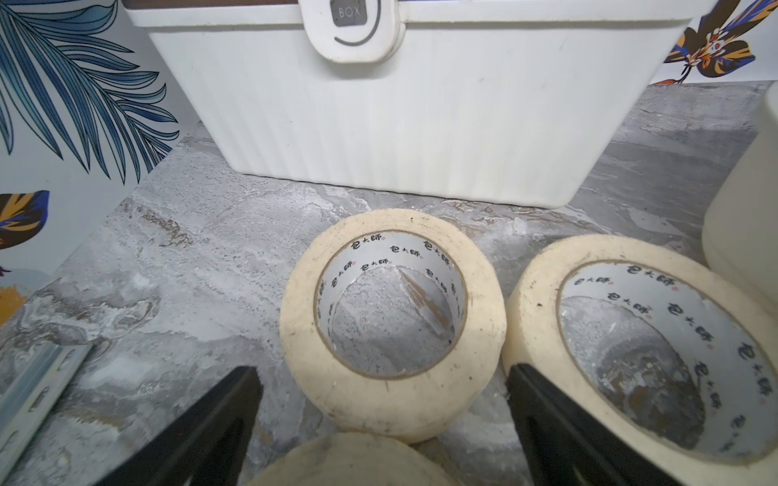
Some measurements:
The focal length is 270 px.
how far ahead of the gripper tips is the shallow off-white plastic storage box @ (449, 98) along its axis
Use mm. 116 millimetres.
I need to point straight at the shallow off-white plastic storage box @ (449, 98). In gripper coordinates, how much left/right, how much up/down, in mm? The gripper should go 40 millimetres right and 79 millimetres up.
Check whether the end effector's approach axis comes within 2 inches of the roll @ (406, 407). yes
